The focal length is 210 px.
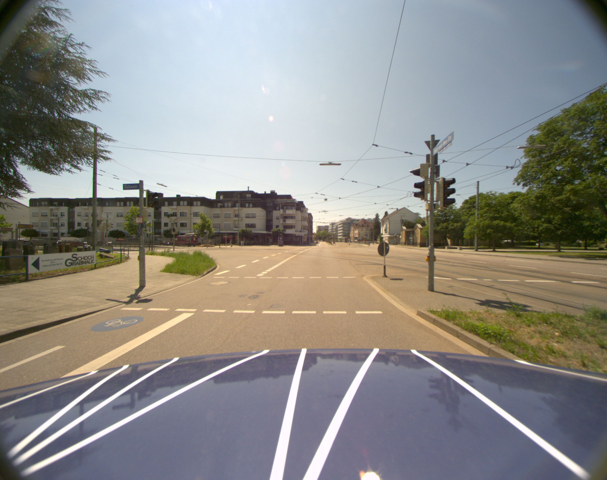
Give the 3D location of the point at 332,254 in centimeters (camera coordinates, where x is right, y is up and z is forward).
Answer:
(352, -148, 2695)

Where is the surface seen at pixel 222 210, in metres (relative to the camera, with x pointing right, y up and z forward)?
(-22.34, 8.57, 58.01)

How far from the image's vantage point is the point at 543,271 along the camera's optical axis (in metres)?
12.3

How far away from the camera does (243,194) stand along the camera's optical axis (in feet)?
200

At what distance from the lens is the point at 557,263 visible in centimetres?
1650

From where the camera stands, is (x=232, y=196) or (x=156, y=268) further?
(x=232, y=196)

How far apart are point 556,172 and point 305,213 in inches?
2079

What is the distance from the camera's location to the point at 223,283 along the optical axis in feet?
28.1

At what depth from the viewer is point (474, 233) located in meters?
31.5

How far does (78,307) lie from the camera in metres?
5.29

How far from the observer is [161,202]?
56890 mm

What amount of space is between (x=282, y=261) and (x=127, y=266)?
930cm

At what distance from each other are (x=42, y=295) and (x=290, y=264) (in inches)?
431

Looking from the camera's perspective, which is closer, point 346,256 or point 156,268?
point 156,268

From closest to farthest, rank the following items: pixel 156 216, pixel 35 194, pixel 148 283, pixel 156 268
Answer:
pixel 148 283 → pixel 156 268 → pixel 35 194 → pixel 156 216

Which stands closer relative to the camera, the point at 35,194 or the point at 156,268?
the point at 156,268

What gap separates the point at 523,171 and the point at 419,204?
27.7m

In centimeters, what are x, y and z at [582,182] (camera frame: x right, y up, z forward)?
(2230, 480, 1711)

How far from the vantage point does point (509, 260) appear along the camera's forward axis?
64.2ft

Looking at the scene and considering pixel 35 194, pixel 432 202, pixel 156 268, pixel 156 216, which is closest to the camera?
pixel 432 202

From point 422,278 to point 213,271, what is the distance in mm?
10565

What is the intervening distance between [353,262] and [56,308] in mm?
15291

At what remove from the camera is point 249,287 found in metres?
7.80
